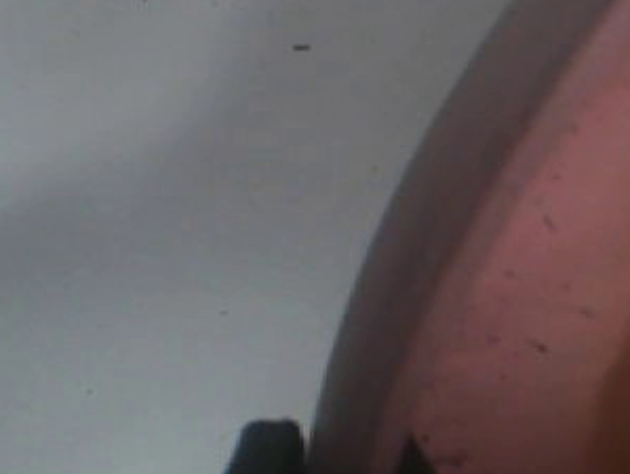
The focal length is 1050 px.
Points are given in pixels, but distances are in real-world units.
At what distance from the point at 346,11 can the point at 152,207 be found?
0.063 meters

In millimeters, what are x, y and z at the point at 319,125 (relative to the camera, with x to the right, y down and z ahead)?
(1, -26, 248)

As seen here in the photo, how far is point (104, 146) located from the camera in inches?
9.08

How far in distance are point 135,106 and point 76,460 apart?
0.091 metres

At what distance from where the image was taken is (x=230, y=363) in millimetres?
267

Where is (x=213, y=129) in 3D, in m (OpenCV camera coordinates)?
(-0.023, -0.024, 0.239)

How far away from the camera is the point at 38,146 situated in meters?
0.225

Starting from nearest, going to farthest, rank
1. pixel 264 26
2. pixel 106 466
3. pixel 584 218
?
pixel 584 218 < pixel 264 26 < pixel 106 466

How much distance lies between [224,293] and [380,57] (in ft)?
0.224

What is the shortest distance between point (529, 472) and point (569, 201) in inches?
1.46

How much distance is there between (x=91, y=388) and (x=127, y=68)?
0.079 meters

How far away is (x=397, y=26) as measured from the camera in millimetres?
245

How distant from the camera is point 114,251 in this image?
241 mm

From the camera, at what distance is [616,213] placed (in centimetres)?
12.1

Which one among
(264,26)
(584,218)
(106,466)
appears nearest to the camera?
(584,218)

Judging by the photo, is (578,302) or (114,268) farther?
(114,268)

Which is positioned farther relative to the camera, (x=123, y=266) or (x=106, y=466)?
(x=106, y=466)

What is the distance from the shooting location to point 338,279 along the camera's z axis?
0.882ft

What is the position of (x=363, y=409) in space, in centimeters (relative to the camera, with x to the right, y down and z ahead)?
(0.4, 1.6, 9.6)

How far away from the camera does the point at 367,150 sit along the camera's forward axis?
0.841ft

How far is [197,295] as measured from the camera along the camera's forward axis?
10.03 inches

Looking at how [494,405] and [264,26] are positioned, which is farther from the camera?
[264,26]
